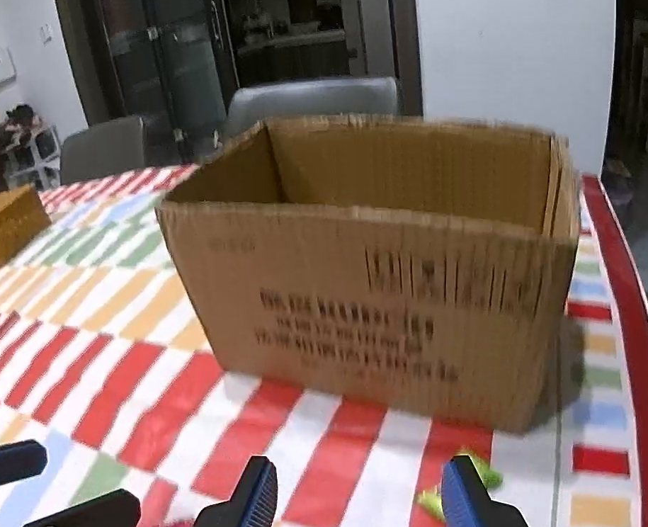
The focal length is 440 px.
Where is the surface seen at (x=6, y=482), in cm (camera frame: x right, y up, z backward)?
(-15.5, -9.3, -14.8)

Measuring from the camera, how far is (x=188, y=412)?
11.97 inches

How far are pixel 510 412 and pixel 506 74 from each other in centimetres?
123.9

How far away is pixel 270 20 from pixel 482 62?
119.06 inches

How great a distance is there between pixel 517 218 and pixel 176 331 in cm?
31.0

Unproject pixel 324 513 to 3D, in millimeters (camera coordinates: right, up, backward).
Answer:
(-1, -143, -223)

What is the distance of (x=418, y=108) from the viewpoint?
1.347 meters

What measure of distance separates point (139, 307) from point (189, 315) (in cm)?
7.1

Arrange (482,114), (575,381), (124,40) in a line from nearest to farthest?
1. (575,381)
2. (482,114)
3. (124,40)

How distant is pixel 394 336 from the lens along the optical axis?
0.230 meters

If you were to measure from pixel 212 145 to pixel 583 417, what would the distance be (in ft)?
6.176

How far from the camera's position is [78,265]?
56.1 cm

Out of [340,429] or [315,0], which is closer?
[340,429]

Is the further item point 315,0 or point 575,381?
point 315,0

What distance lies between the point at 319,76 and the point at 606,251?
3.332 meters

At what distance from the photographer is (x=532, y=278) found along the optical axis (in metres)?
0.173

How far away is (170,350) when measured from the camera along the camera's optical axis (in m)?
0.368

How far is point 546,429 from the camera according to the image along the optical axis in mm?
241

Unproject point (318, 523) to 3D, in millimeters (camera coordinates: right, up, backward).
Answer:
(-5, -147, -218)

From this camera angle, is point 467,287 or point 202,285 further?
point 202,285

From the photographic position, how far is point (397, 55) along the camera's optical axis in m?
1.280

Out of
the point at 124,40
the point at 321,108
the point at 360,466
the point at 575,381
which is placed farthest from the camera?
the point at 124,40

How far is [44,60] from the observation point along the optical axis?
1717 millimetres
